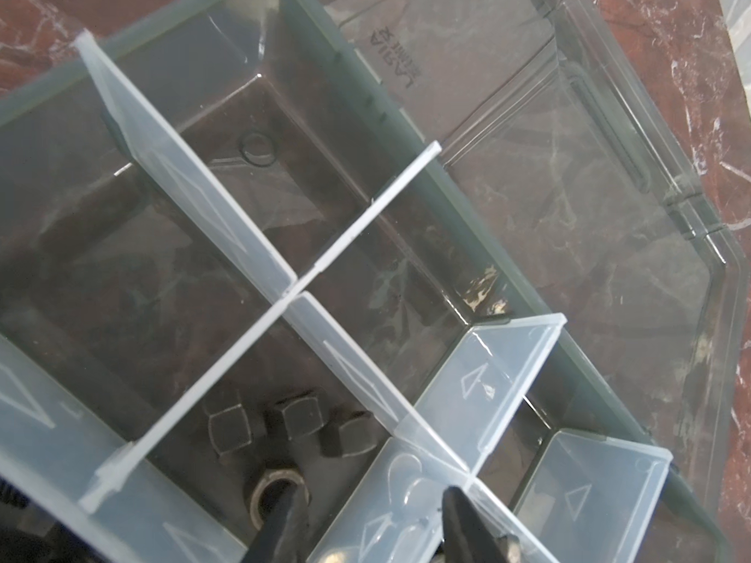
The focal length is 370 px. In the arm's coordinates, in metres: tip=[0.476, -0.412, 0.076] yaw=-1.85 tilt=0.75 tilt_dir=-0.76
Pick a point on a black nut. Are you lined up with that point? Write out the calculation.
Black nut: at (350, 432)
Going straight down, the gripper lands at: (318, 463)
Offset right in the image ≈ 0.010 m
Offset up in the image ≈ 0.012 m
Image right, in the arm's axes = (cos(yaw), sin(yaw)) = (cos(-1.85), sin(-1.85)) = (-0.276, -0.961)
Image up, in the arm's axes = (-sin(yaw), cos(yaw)) = (0.961, -0.276)
Move = offset right · image right + offset up · image up = 0.010 · (-0.276, -0.961) + 0.012 · (0.961, -0.276) = (0.009, -0.013) m
Target = tip + move = (0.476, -0.412) + (0.009, -0.013) = (0.485, -0.425) m
Distance to move = √(0.009² + (-0.013)²) = 0.016 m
Lined up (within 0.02 m)? 0.016 < 0.02, so yes
